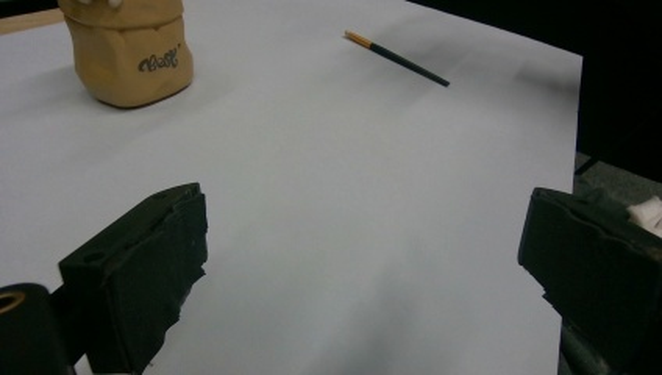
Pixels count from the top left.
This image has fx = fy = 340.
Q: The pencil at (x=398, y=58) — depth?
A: 38.9cm
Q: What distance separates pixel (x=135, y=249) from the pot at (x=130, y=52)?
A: 22.4cm
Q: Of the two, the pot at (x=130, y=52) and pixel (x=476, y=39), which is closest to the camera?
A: the pot at (x=130, y=52)
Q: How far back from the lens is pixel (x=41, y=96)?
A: 25.9cm
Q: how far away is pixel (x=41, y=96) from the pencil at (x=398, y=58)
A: 33.7cm
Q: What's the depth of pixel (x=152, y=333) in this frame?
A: 7.1cm
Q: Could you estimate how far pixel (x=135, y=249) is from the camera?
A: 6.6cm
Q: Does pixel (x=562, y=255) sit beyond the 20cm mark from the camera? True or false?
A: false
